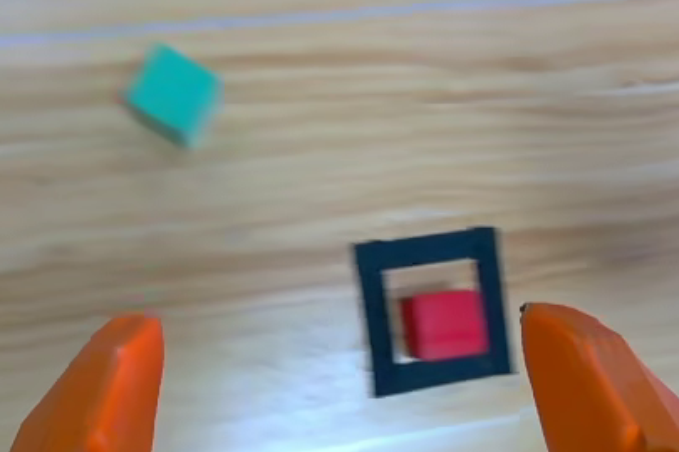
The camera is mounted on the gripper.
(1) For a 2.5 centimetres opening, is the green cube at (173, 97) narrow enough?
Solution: No.
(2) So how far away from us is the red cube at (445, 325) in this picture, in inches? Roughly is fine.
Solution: 16
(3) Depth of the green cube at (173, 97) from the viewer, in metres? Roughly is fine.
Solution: 0.38
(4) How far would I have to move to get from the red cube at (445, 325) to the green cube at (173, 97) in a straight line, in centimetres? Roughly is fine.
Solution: 21
